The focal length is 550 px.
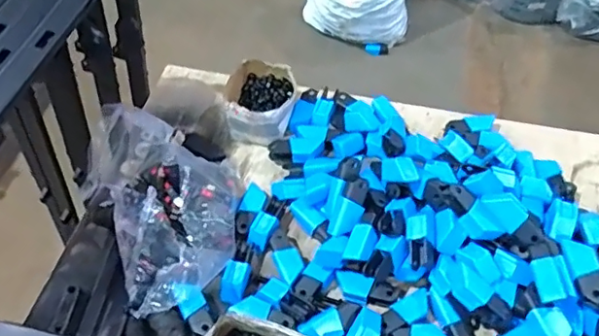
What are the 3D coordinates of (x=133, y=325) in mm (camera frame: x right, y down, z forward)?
(-216, 206, 719)

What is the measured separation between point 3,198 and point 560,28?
7.495 ft

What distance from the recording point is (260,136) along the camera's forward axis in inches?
34.90

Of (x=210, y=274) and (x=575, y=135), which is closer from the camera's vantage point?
(x=210, y=274)

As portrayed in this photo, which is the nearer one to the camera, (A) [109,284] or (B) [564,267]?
(B) [564,267]

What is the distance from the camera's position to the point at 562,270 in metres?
0.658

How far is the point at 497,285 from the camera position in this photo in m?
0.686

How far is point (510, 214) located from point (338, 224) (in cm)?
21.8

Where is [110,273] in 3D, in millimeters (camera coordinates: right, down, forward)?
(-263, 147, 768)

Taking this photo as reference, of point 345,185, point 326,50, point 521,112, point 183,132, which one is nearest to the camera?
point 345,185

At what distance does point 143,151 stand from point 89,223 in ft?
0.449

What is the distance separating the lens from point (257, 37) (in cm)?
232.1

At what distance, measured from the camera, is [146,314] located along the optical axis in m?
0.667

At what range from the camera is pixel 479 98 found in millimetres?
2003

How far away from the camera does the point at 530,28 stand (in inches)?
94.61

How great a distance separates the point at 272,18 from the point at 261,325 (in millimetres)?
1886

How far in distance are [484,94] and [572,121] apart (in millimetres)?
308

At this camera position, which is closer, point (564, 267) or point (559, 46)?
point (564, 267)

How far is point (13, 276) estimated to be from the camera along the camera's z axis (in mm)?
1807

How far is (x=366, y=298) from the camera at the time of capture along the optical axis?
2.375 feet

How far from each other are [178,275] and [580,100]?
1.814 m

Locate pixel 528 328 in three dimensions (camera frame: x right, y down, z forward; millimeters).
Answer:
(269, 189, 650)

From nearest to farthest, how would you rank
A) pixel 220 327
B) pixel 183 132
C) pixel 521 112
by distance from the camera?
1. pixel 220 327
2. pixel 183 132
3. pixel 521 112
